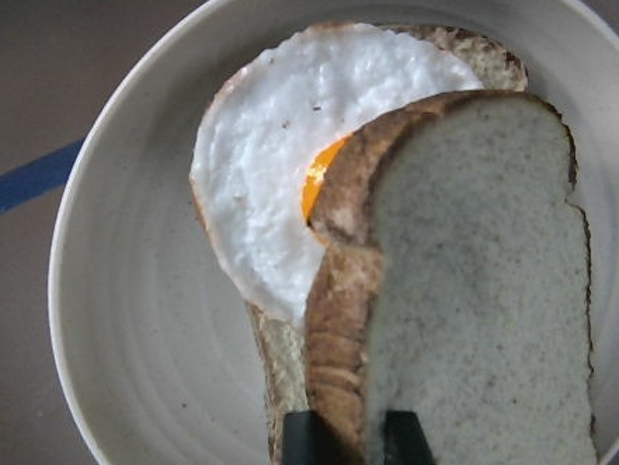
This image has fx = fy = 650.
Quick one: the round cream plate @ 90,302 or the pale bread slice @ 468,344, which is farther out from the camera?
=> the round cream plate
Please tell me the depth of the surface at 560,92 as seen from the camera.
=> 20.7 cm
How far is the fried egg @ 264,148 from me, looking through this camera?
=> 17.5 cm
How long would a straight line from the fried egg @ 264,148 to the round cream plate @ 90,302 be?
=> 6.5 cm
